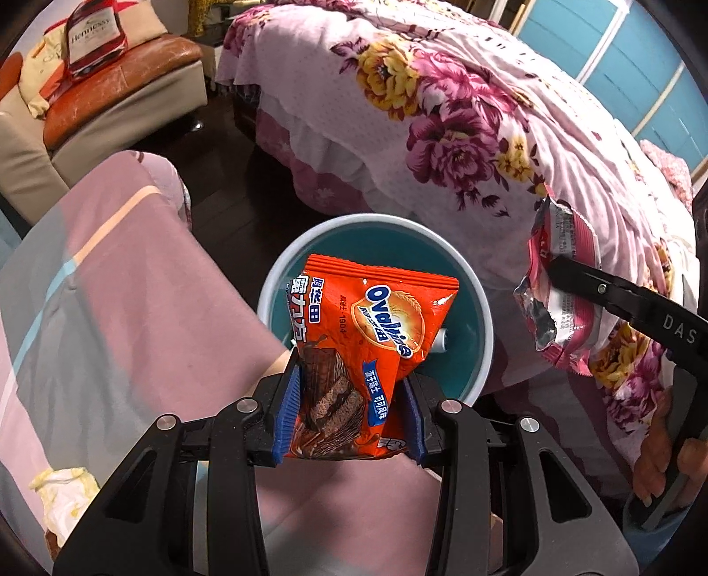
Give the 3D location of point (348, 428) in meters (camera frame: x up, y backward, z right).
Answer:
(-0.050, -0.088, 0.001)

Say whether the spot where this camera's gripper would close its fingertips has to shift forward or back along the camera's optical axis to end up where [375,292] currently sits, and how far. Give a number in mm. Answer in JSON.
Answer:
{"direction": "back", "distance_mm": 24}

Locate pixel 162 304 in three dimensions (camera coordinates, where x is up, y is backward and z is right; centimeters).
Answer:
(-1.1, -16.2, -13.1)

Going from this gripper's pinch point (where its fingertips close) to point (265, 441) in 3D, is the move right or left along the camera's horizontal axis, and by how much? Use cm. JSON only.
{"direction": "left", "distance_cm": 2.2}

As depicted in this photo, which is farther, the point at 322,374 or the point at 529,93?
the point at 529,93

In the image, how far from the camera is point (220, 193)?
0.829m

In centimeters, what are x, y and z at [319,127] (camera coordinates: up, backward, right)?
(26.9, -39.7, -4.4)

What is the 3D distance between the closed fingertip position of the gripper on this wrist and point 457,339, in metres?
0.214

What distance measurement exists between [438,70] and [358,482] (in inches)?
16.56

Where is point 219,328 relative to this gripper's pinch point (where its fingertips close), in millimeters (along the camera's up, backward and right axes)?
(8, -35, -84)

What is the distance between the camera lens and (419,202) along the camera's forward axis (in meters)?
0.360

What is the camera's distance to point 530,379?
40.5cm

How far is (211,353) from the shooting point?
15.8 centimetres

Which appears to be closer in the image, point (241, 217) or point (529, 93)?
point (529, 93)

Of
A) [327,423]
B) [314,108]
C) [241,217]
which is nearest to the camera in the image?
[327,423]

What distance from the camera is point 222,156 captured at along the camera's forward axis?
2.935 feet

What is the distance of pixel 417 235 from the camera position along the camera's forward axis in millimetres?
288

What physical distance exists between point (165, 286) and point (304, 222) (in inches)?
27.06

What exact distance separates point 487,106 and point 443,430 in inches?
13.23

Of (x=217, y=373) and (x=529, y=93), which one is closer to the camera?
(x=217, y=373)

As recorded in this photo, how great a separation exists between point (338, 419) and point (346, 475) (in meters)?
0.089

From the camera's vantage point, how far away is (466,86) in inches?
9.26

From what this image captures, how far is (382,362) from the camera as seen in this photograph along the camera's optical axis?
0.294 feet

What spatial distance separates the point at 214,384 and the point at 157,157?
1.232 ft

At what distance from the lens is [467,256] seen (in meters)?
0.353

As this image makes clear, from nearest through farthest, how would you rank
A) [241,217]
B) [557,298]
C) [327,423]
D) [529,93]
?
[327,423] < [557,298] < [529,93] < [241,217]

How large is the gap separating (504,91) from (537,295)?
30.7cm
